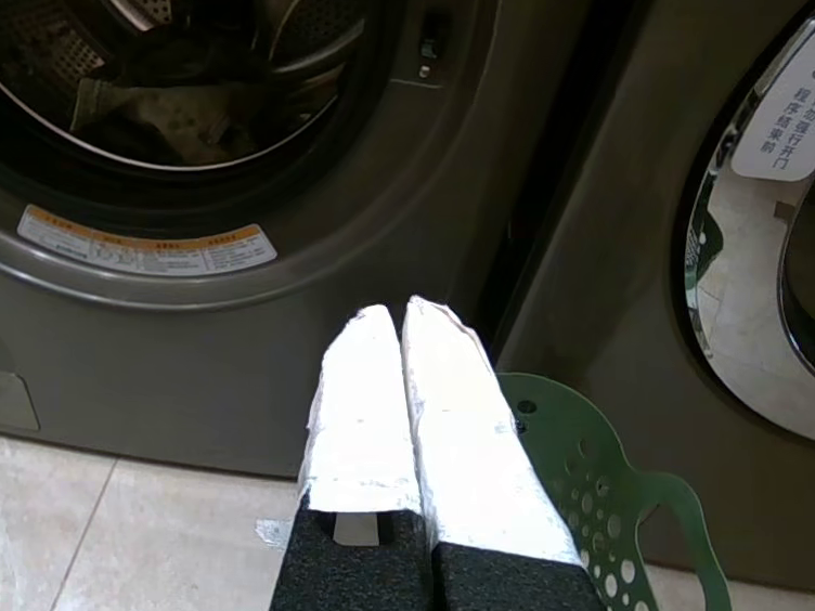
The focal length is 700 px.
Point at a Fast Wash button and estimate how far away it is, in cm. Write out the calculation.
Position in the image: (238, 249)
Edge pixels: (18, 233), (275, 256)
Apparent size = √((275 − 18)² + (256 − 233)²) = 258 px
Actual size ≈ 24.8 cm
Distance from the camera = focal length × actual size / apparent size = 700 × 24.8 / 258 = 67.3 cm
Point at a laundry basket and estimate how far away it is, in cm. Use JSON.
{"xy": [605, 495], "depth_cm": 62.3}
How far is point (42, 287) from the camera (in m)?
0.679
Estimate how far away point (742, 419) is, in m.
0.668
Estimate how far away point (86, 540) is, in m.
0.820
